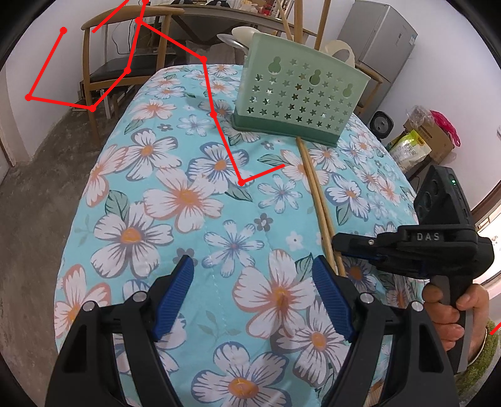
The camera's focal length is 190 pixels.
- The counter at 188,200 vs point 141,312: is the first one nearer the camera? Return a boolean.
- False
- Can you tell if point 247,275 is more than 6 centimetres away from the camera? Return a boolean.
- True
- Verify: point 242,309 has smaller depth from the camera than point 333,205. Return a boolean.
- True
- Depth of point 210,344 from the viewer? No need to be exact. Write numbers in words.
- Eleven centimetres.
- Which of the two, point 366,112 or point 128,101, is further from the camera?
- Point 366,112.
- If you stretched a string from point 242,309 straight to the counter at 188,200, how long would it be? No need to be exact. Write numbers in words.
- Ten centimetres.
